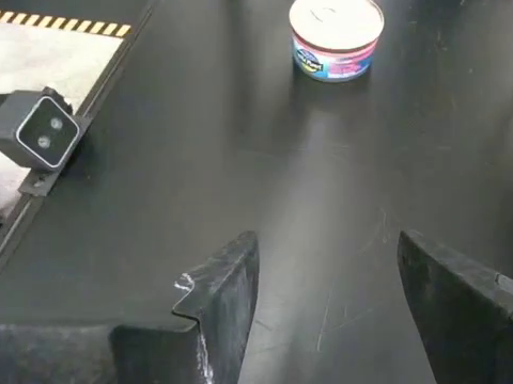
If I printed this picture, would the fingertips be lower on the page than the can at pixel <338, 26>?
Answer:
Yes.
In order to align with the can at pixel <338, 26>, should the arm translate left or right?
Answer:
Right.
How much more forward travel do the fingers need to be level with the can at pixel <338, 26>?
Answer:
Approx. 249 mm.
